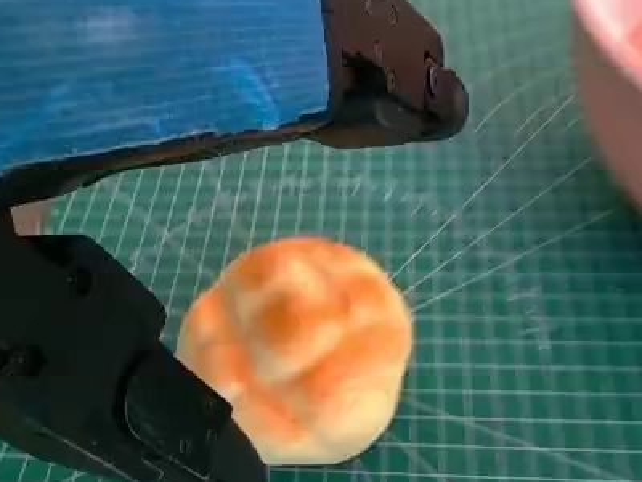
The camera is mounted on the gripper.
Query: If I drew a straight line from the others @ (299, 347) to the surface at (345, 251), how long would it be? Use a full sentence.
Result: Measured in 3D, the distance from the others @ (299, 347) to the surface at (345, 251) is 0.037 m.
Query: I'd like to know the distance between the surface at (464, 389) and the surface at (426, 180). Use a full sentence.
Result: The segment joining the surface at (464, 389) and the surface at (426, 180) has a length of 0.097 m.
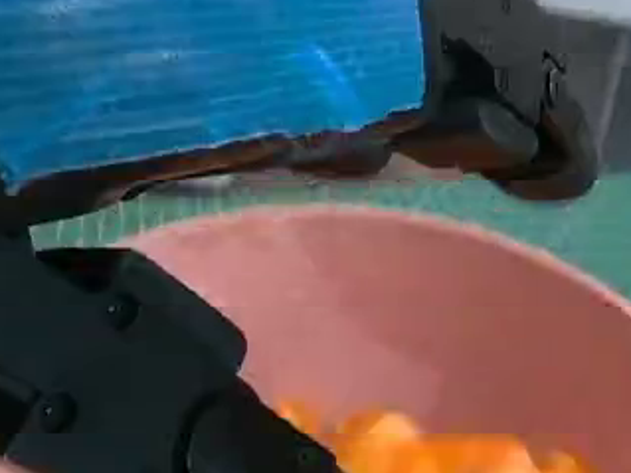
Query: If I drew a straight line from the surface at (481, 351) to the surface at (590, 2), how long would it be? Use a full sentence.
Result: Measured in 3D, the distance from the surface at (481, 351) to the surface at (590, 2) is 0.865 m.
Query: I'd like to know the distance between the surface at (382, 386) and the surface at (453, 355). Use a full sentence.
Result: The segment joining the surface at (382, 386) and the surface at (453, 355) has a length of 0.027 m.
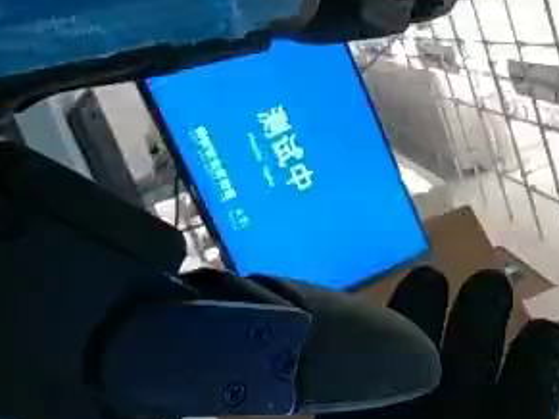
Query: If I drew a straight line from the surface at (287, 254) to the surface at (431, 127), how long would it be? Use a full sentence.
Result: Measured in 3D, the distance from the surface at (287, 254) to the surface at (431, 127) is 4.565 m.
Query: I'd like to know the distance between the surface at (323, 87) and the surface at (319, 147). Use a full sentence.
Result: The segment joining the surface at (323, 87) and the surface at (319, 147) has a length of 0.101 m.
